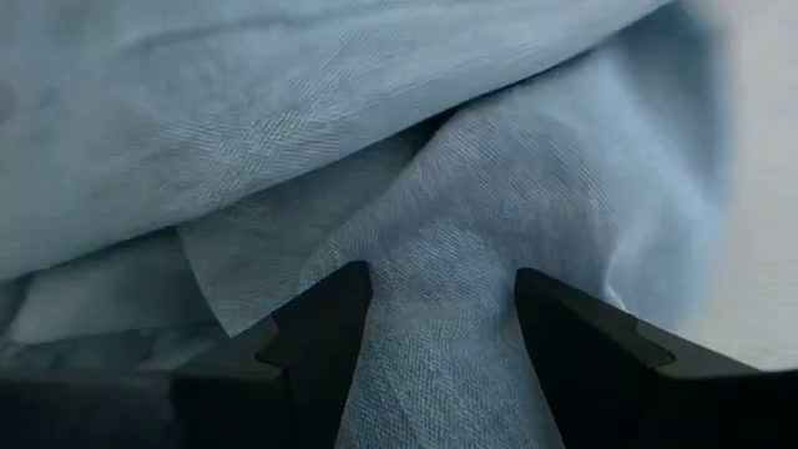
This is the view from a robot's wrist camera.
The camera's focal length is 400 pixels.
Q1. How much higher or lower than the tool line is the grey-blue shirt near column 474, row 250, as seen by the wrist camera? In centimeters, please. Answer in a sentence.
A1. Shift 1.3 cm up to line up.

